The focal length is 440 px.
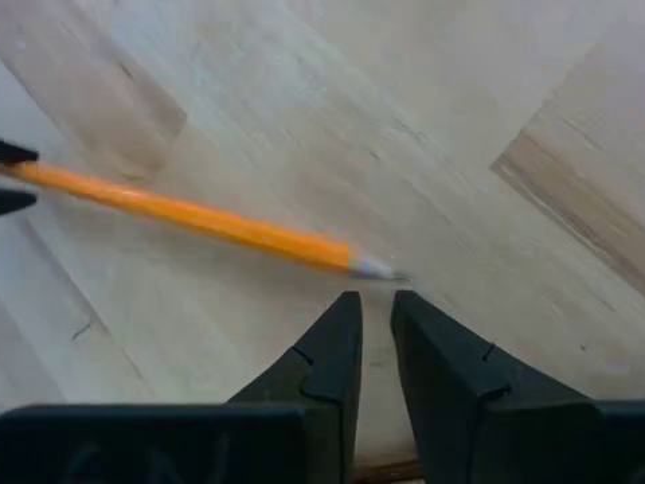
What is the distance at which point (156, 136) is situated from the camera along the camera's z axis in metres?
0.145

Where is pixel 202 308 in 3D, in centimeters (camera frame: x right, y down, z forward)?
(-3.8, 2.1, 14.3)

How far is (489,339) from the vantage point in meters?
0.099

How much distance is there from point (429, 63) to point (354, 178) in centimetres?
3.2

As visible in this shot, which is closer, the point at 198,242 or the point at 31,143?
the point at 198,242

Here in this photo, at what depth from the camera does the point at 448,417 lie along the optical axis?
0.232ft

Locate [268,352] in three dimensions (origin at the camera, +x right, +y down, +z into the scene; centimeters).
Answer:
(-1.6, 3.3, 13.2)

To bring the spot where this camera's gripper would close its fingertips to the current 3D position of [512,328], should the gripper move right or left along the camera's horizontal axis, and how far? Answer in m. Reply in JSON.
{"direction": "right", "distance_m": 0.027}

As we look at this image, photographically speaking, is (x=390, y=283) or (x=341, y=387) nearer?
(x=341, y=387)

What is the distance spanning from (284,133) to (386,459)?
0.300 ft

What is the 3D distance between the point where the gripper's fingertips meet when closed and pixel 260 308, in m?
0.041

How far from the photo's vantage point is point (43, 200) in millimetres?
180

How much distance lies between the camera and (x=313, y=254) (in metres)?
0.115

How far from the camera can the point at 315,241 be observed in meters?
0.117

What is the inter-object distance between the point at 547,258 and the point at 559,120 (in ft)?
0.095

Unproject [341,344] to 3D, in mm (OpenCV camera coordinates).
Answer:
(3, 17, 75)

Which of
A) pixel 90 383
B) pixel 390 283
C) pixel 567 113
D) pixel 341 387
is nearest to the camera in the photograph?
pixel 341 387

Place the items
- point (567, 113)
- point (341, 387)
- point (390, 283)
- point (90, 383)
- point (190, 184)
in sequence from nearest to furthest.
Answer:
point (341, 387), point (567, 113), point (390, 283), point (190, 184), point (90, 383)

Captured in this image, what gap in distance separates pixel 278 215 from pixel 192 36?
0.061m

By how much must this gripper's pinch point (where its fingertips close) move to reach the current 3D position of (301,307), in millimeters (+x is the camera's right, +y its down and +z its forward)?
(-22, 0, 15)

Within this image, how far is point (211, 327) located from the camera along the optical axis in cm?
14.2

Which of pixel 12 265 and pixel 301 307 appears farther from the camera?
pixel 12 265

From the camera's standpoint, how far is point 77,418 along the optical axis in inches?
1.35

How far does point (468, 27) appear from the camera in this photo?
3.69 inches

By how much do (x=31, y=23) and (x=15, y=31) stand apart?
0.036 feet

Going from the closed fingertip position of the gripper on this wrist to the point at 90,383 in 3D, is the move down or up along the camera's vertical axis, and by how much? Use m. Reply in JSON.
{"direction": "down", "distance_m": 0.038}

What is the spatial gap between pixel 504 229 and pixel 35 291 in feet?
0.620
